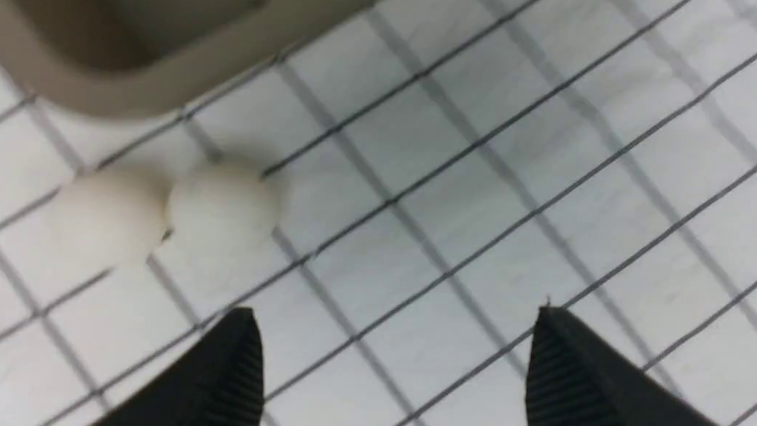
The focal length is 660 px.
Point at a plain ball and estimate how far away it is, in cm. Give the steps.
Location: (111, 206)
Endpoints: (53, 227), (165, 209)
Size in pixels = sqrt((165 - 53)^2 + (227 - 209)^2) = 113 px
Actual size ≈ 4.1 cm
Distance = focal length * actual size / size in pixels = 660 * 4.1 / 113 = 23.9 cm
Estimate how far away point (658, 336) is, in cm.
28.2
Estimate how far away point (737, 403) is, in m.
0.281
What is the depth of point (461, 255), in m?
0.280
